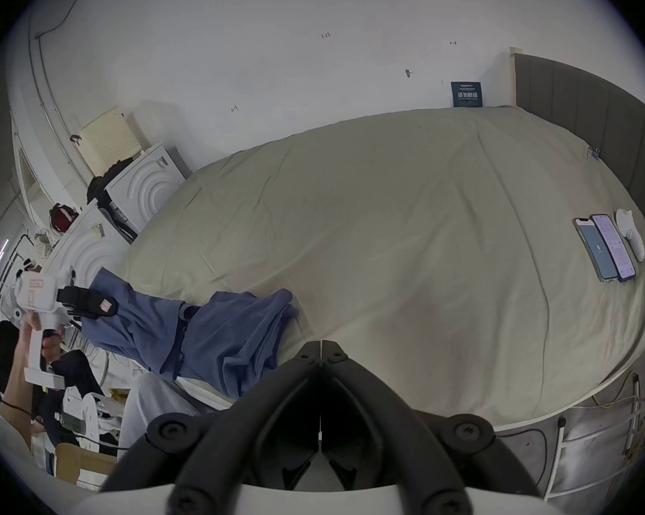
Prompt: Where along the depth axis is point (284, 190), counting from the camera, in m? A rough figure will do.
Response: 0.57m.

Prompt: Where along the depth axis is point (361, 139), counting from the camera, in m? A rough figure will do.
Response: 0.66m.

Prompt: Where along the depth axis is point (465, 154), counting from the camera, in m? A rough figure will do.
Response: 0.43m.

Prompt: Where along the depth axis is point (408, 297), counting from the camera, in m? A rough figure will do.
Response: 0.28m.

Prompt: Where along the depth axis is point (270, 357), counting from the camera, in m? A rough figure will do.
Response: 0.26m.

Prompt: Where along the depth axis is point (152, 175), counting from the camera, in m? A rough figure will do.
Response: 1.04m.

